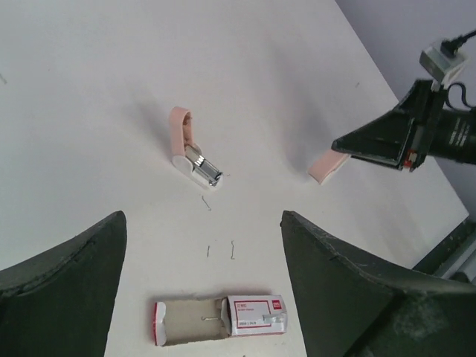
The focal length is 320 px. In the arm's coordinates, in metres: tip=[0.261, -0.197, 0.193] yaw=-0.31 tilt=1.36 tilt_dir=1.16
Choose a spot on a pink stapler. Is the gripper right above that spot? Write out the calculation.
Pink stapler: pixel (189, 161)
Where the gripper would land: (120, 278)
Error right in the image ≈ 0.057 m
Error up in the image ≈ 0.126 m
Image right, in the arm's axes = (cos(yaw), sin(yaw)) = (cos(-0.31), sin(-0.31)) = (0.952, -0.305)
Image up, in the arm's axes = (-sin(yaw), cos(yaw)) = (0.305, 0.952)
Move = error right × image right + error up × image up = 0.057 × (0.952, -0.305) + 0.126 × (0.305, 0.952) = (0.093, 0.103) m
Goal = tip + move = (0.261, -0.197) + (0.093, 0.103) = (0.354, -0.094) m
Distance to move = √(0.093² + 0.103²) = 0.139 m
Lined up (within 0.02 m)? 0.139 ≥ 0.02, so no
